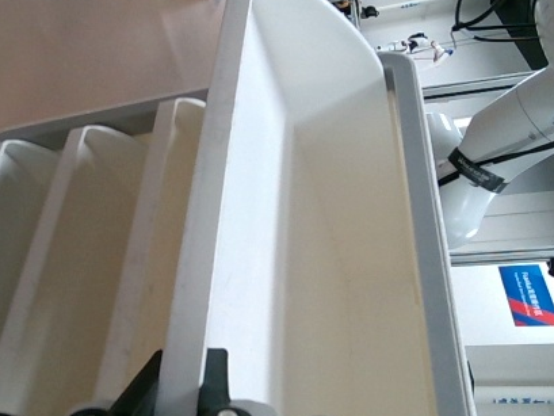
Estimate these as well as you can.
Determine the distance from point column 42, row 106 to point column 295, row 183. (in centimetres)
23.3 cm
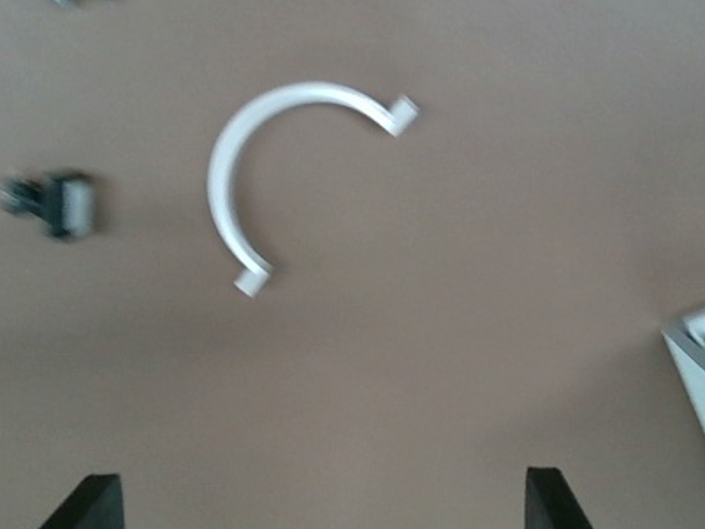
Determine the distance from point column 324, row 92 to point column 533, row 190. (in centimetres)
18.1 cm
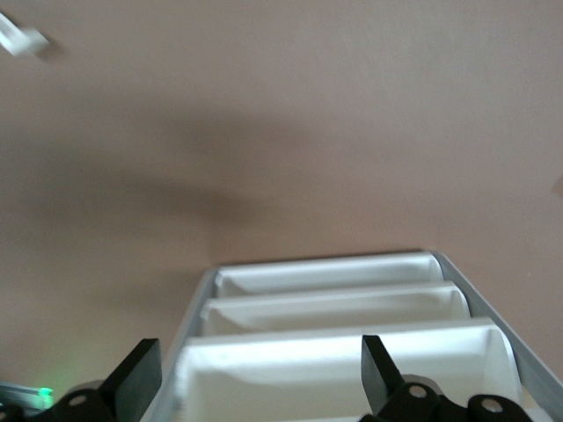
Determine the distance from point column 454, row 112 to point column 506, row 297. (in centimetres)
25.0 cm
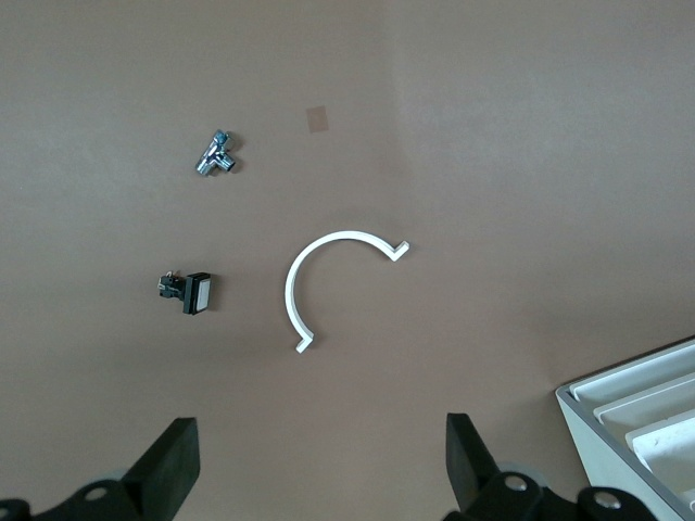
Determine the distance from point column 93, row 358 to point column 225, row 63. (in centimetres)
43.0 cm
